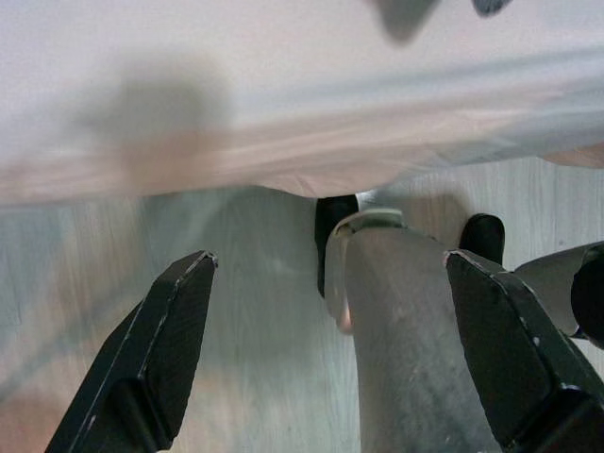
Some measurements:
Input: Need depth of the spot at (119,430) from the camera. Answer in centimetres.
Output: 6.7 centimetres
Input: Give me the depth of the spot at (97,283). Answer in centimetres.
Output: 60.0 centimetres
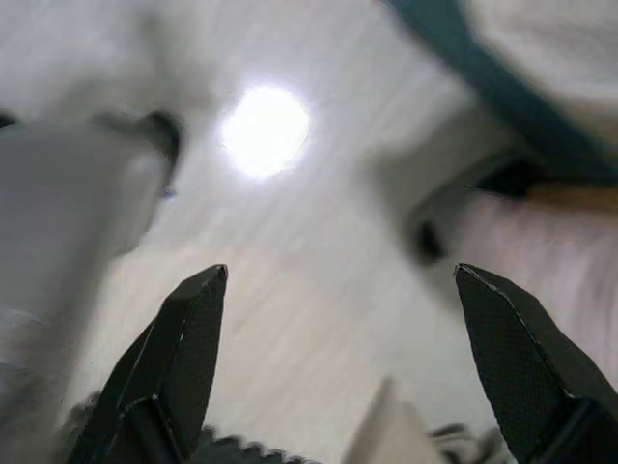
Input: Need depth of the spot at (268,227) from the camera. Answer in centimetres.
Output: 60.4 centimetres
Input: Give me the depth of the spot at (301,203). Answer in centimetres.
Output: 60.3 centimetres
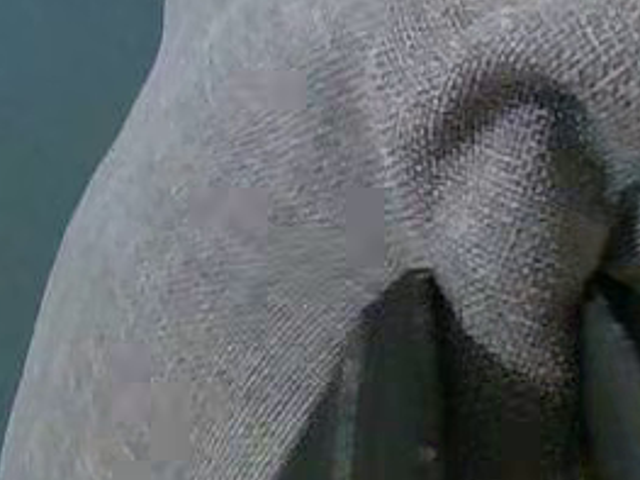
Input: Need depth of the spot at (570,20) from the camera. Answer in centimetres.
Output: 9.2 centimetres
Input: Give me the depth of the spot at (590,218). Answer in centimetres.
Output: 9.7 centimetres
